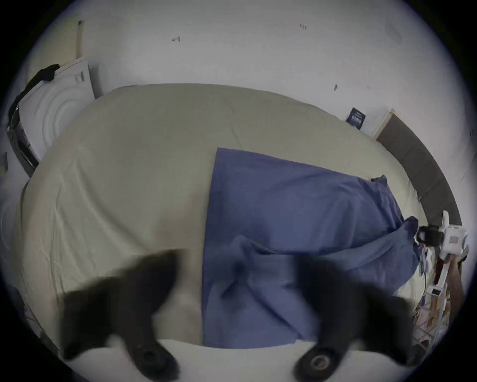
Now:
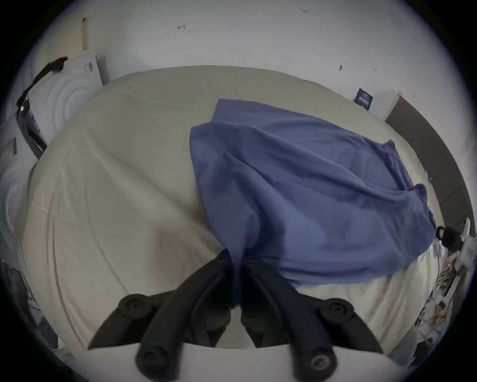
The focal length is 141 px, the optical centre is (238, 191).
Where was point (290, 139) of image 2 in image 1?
[288, 201]
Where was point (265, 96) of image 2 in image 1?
[263, 135]
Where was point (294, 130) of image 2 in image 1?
[292, 188]
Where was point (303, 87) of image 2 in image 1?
[299, 113]
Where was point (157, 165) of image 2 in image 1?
[161, 239]
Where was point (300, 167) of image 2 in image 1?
[295, 236]
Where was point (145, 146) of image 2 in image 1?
[144, 211]
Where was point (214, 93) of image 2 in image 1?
[210, 132]
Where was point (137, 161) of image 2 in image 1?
[138, 229]
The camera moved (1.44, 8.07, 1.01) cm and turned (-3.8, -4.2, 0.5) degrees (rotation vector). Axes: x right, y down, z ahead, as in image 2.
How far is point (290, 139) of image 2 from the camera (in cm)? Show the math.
Match in image 1: (288, 201)
Lens distortion: too large to triangulate
Estimated depth: about 19.7 cm
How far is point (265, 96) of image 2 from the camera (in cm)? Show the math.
Match in image 1: (263, 135)
Lens distortion: too large to triangulate
Estimated depth: about 29.3 cm
